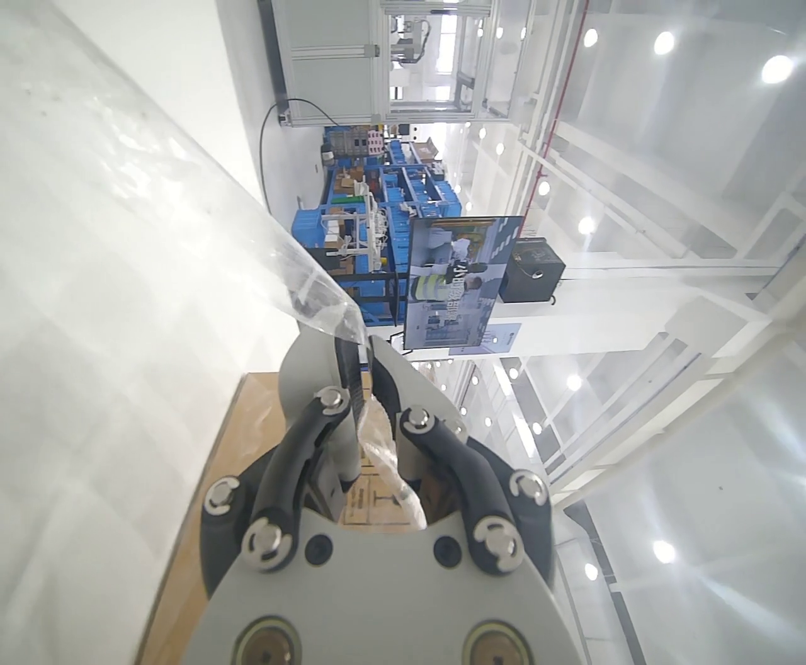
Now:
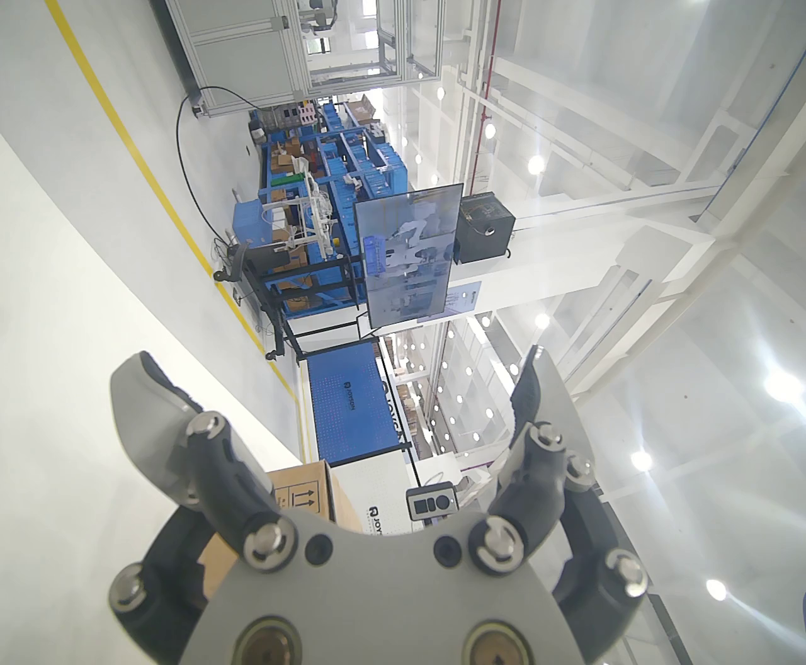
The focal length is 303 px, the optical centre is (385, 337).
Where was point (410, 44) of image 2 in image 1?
[486, 88]
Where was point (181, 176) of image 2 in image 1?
[258, 171]
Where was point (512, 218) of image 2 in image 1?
[562, 265]
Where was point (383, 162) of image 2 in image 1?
[439, 197]
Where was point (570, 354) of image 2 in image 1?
[600, 422]
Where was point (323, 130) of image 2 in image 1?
[387, 163]
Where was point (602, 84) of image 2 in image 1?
[666, 155]
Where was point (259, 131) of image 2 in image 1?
[329, 154]
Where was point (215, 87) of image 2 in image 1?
[302, 100]
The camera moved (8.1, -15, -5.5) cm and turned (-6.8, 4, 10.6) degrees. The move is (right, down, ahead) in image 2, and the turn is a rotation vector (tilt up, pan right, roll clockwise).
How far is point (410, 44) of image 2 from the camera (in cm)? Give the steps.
Same point in image 1: (486, 88)
Lens distortion: too large to triangulate
Depth by eye ≈ 244.9 cm
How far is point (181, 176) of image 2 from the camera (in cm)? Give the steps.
Same point in image 1: (258, 171)
Lens distortion: too large to triangulate
Depth by eye ≈ 187.7 cm
